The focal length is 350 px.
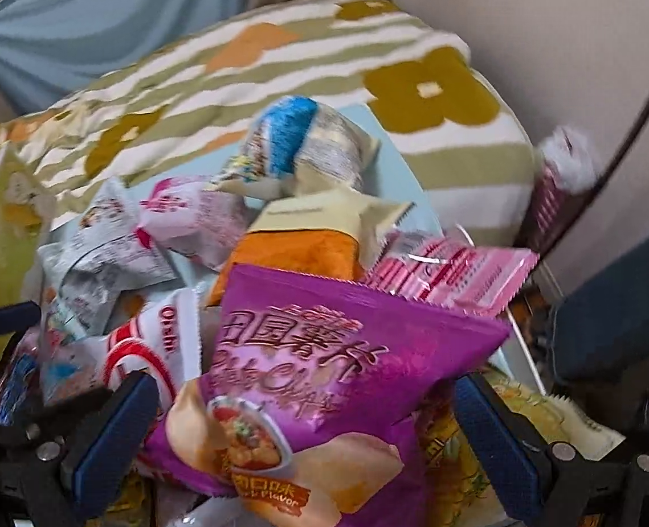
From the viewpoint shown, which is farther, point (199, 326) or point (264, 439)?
point (199, 326)

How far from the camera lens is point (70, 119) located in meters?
0.822

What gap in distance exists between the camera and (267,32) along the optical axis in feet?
2.751

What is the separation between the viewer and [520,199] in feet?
1.793

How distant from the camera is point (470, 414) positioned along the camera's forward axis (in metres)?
0.090

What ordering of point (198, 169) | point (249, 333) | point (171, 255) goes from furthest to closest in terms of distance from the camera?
point (198, 169), point (171, 255), point (249, 333)

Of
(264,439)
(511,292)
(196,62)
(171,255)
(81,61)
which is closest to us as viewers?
(264,439)

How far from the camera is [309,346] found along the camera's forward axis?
117 millimetres

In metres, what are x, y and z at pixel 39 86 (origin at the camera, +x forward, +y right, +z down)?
(1.053, -1.289, -0.842)

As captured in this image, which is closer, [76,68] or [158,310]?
[158,310]

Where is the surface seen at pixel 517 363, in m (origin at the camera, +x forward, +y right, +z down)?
(0.175, 0.112, 0.057)

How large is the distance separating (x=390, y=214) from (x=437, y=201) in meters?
0.355

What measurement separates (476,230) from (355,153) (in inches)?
15.41

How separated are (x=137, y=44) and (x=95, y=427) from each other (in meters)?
1.674

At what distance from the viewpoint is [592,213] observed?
63.8 centimetres

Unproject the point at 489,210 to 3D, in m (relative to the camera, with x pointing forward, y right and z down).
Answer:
(0.536, 0.275, -0.090)

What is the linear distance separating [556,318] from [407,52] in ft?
2.085

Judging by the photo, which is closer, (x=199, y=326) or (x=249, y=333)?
(x=249, y=333)

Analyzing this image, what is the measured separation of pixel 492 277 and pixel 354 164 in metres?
0.121

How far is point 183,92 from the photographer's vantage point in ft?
2.502

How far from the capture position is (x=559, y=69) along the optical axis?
1.864ft

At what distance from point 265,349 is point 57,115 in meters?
1.232

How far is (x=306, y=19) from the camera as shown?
0.862 m
